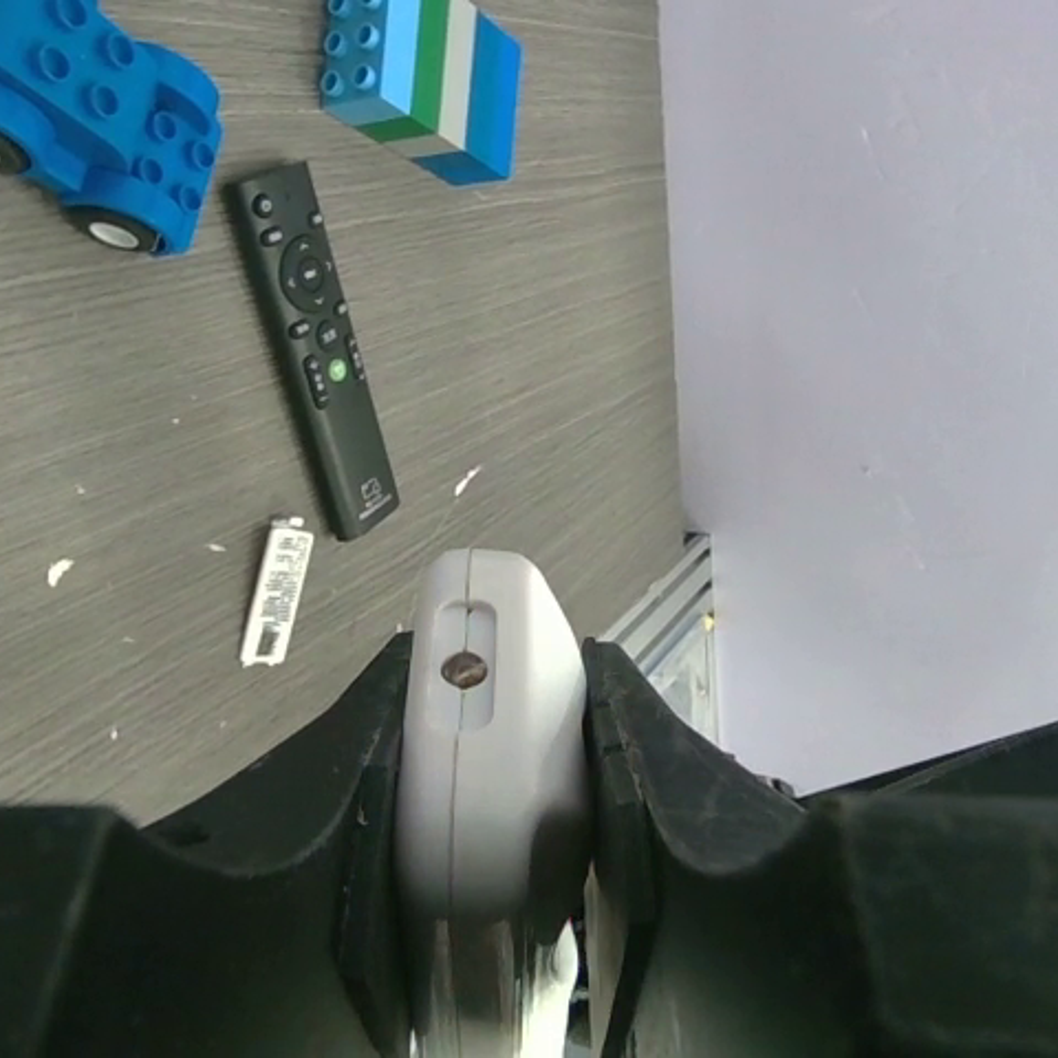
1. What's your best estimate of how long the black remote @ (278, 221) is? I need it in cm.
15.0
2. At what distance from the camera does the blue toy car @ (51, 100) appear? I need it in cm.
25.4
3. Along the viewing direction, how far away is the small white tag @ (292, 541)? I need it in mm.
387
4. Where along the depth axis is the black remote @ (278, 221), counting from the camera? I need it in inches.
14.1
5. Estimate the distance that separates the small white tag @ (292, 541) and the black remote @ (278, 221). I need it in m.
0.124
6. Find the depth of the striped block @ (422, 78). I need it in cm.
39.2
